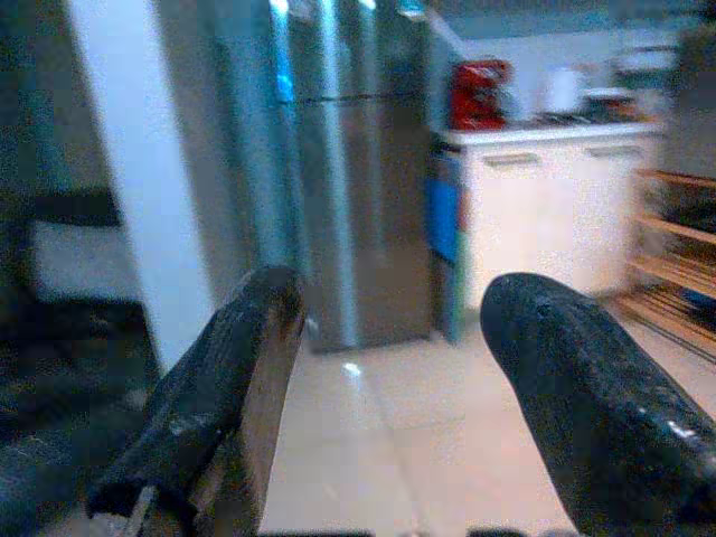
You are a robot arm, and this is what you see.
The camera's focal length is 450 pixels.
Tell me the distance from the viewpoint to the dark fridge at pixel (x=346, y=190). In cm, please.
about 124.4 cm
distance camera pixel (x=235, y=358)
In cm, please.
about 6.7 cm
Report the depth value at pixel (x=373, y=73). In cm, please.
about 114.1 cm
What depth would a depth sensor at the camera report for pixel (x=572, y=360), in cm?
about 7.0 cm
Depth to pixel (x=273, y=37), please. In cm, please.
about 108.9 cm
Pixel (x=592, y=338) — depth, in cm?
about 7.0 cm
